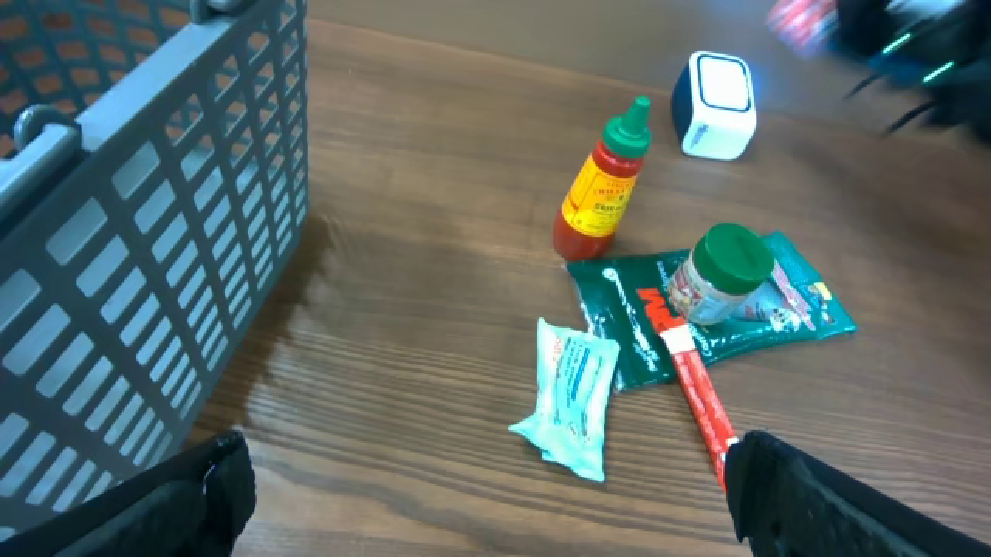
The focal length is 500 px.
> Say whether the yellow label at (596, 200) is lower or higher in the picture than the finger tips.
higher
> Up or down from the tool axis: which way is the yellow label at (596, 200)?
down
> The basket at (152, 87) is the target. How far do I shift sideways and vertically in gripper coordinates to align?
left: 13.0 centimeters, up: 5.5 centimeters
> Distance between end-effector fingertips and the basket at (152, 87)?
about 19.1 centimeters
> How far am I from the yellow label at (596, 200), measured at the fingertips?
about 39.3 centimeters
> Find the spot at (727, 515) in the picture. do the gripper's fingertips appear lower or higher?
higher
